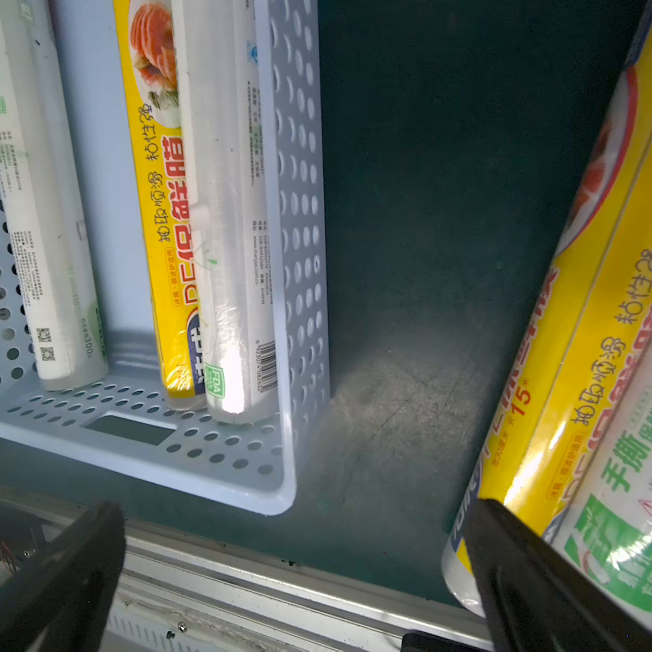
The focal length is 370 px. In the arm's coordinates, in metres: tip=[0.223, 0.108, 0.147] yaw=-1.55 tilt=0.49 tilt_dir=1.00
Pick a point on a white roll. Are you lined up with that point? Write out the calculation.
White roll: at (11, 30)
Going straight down, the gripper lands at: (387, 366)
Offset right in the picture ≈ -0.228 m
Offset up in the picture ≈ 0.187 m
Picture right, in the arm's axes = (cos(yaw), sin(yaw)) = (cos(-1.55), sin(-1.55)) = (0.021, -1.000)
Picture up, in the arm's axes = (-sin(yaw), cos(yaw)) = (1.000, 0.021)
Move = offset right · picture right + offset up · picture up = -0.228 · (0.021, -1.000) + 0.187 · (1.000, 0.021) = (0.182, 0.232) m
New position = tip + move = (0.223, 0.108) + (0.182, 0.232) = (0.405, 0.340) m
Distance to move = √(0.182² + 0.232²) = 0.295 m
Lined up (within 0.02 m)? 0.295 ≥ 0.02, so no
